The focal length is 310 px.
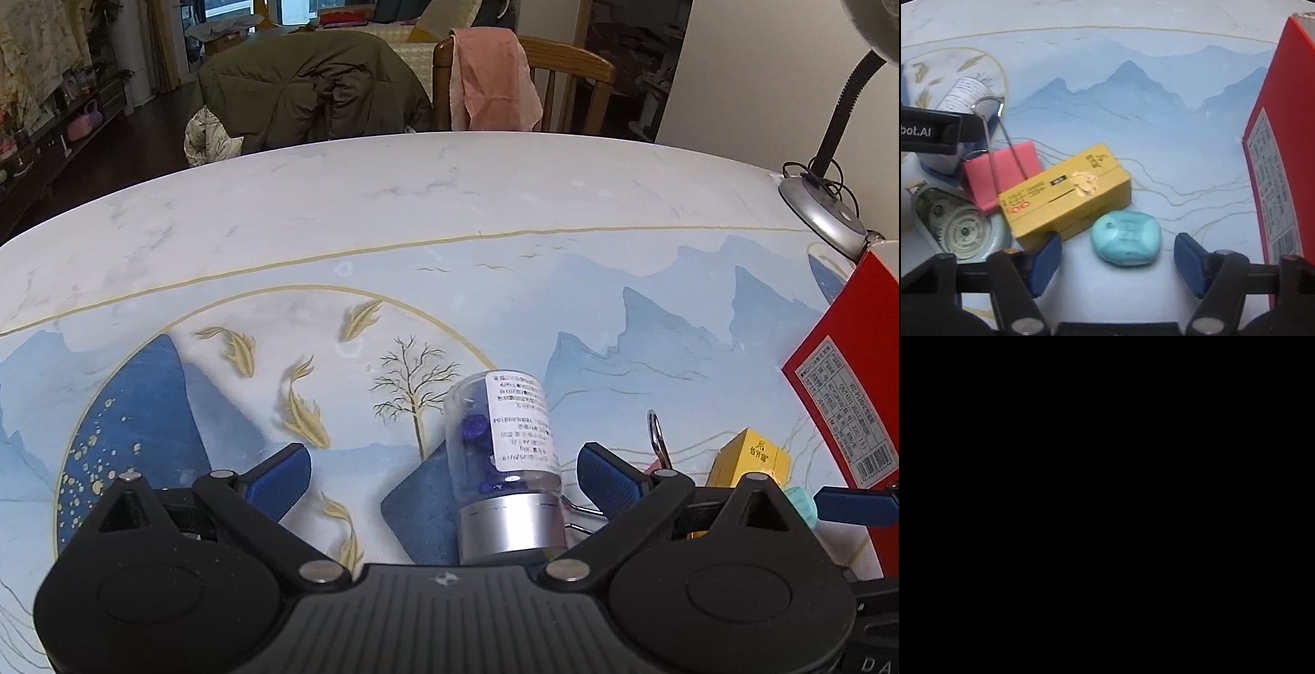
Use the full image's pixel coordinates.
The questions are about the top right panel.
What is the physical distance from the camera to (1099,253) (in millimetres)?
164

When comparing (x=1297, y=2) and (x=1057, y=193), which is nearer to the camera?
(x=1057, y=193)

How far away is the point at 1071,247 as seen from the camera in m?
0.179

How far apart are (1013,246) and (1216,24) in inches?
12.36

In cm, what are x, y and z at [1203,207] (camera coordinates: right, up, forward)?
(6.2, -2.5, 19.0)

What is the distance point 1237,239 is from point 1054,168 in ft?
0.392

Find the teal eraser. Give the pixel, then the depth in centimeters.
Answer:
(1126, 242), 15.8 centimeters

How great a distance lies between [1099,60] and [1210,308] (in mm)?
256

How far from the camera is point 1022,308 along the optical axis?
0.064 metres

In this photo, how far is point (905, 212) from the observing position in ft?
0.643

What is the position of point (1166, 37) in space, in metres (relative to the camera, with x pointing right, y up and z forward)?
(0.061, 0.138, 0.298)

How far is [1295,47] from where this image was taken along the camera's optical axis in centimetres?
12.6

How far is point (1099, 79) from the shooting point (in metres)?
0.263

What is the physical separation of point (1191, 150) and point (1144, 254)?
9.2 cm

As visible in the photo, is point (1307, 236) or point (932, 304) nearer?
point (932, 304)

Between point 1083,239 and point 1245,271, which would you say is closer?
point 1245,271

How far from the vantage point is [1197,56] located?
0.279 meters

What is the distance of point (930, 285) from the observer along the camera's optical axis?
76 mm
